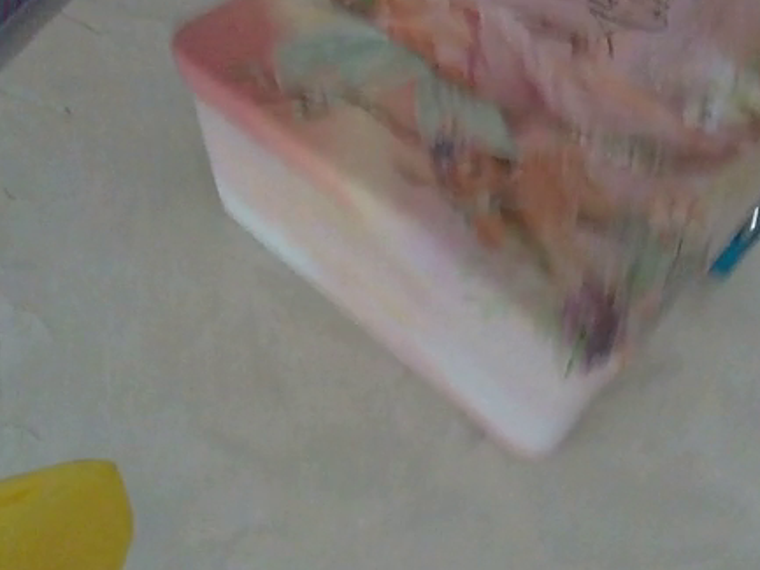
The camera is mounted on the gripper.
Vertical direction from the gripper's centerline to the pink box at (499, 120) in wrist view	Up.
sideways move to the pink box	0.01 m to the right.
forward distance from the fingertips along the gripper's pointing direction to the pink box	0.14 m.
